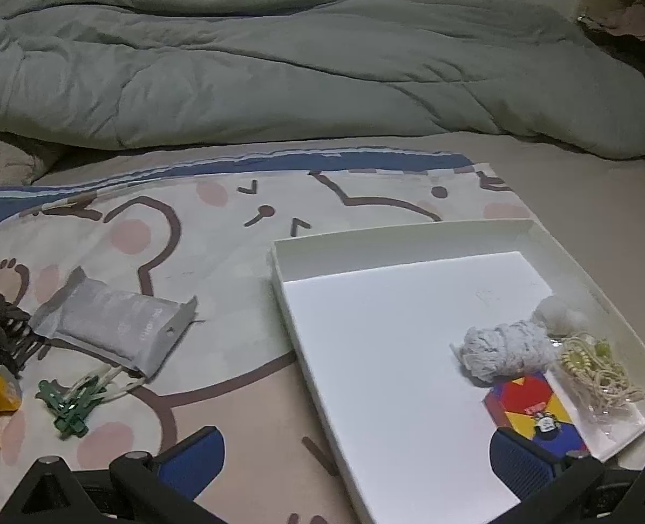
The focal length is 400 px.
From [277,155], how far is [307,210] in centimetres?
15.1

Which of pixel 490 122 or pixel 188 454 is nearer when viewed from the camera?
pixel 188 454

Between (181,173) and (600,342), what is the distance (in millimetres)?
509

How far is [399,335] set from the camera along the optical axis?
345mm

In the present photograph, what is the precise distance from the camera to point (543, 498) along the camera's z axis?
0.063 meters

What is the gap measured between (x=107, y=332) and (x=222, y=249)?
144 mm

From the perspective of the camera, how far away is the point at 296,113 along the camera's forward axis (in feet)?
2.048

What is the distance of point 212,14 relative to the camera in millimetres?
739

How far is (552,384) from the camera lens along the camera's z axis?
0.313 meters

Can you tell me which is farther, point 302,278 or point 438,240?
point 438,240

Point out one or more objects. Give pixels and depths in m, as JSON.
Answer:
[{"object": "rumpled grey duvet", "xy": [277, 72], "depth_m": 0.622}, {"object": "shallow white box", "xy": [401, 237], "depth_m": 0.399}, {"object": "grey foil pouch", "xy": [115, 323], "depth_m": 0.306}]

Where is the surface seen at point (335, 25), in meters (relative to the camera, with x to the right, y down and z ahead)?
(0.015, -0.483, 0.713)

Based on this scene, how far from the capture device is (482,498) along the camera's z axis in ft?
0.763

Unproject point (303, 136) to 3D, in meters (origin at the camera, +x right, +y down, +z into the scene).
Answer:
(-0.034, -0.208, 0.646)

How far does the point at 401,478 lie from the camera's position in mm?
244

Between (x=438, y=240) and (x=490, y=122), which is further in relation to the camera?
(x=490, y=122)

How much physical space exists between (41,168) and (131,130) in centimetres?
17.3

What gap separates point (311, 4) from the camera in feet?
2.754
